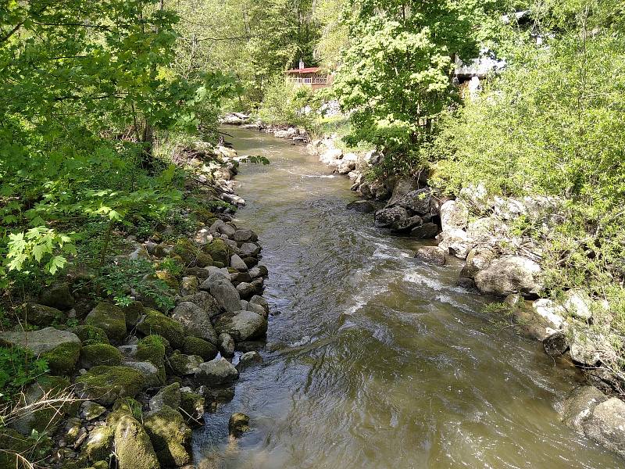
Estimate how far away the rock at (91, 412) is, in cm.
499.2
